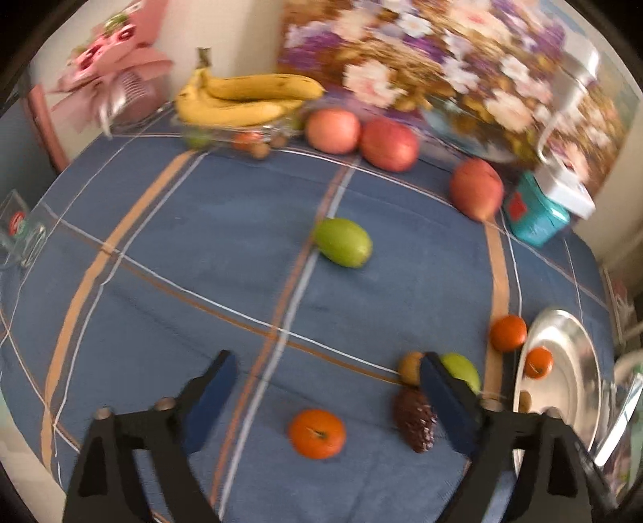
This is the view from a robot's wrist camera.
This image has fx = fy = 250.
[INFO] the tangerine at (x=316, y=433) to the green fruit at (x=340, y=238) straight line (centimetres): 14.5
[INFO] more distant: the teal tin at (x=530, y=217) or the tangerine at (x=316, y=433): teal tin
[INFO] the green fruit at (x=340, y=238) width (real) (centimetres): 5.1
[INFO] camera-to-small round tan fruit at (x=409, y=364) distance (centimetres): 17.0
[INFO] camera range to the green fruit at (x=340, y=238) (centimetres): 19.8
